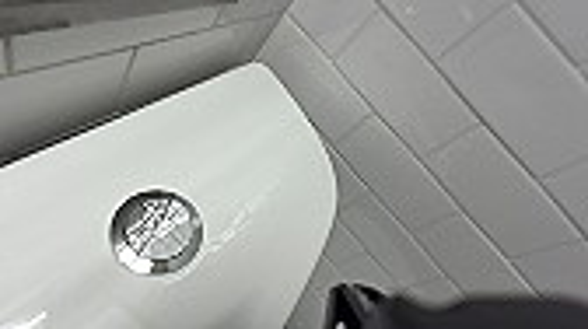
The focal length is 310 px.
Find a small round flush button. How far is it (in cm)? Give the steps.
Location: (155, 232)
Edge pixels: (157, 190), (157, 274)
Apparent size = 274 − 190 = 84 px
True size ≈ 5.8 cm
Depth = focal length × true size ÷ apparent size = 310 × 5.8 ÷ 84 = 21.4 cm
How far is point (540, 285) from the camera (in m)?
0.36
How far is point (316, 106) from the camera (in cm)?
40.4
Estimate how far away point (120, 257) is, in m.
0.19
